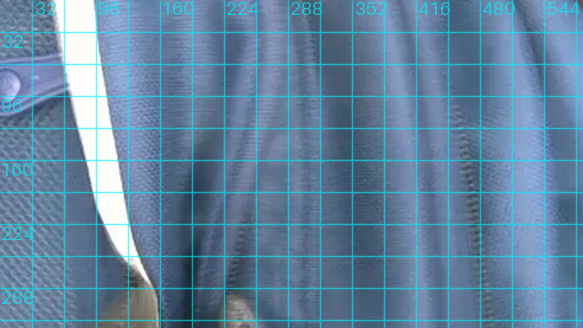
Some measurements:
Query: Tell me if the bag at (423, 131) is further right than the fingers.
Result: yes
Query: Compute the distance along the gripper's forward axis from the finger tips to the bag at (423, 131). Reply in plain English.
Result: Approx. 26 mm.
